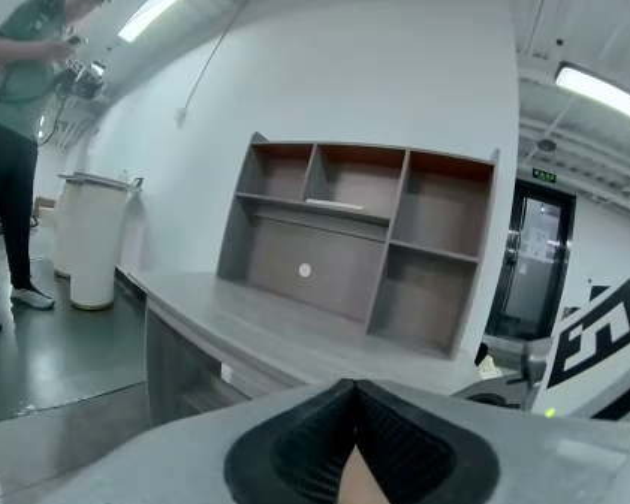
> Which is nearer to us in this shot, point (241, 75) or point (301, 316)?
Point (301, 316) is closer to the camera.
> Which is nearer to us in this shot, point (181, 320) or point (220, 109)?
Point (181, 320) is closer to the camera.
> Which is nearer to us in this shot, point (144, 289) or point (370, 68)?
Point (144, 289) is closer to the camera.
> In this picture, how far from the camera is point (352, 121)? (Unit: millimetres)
The depth is 831 mm.
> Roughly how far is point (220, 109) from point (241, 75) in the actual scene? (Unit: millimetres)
Around 251 mm, point to point.
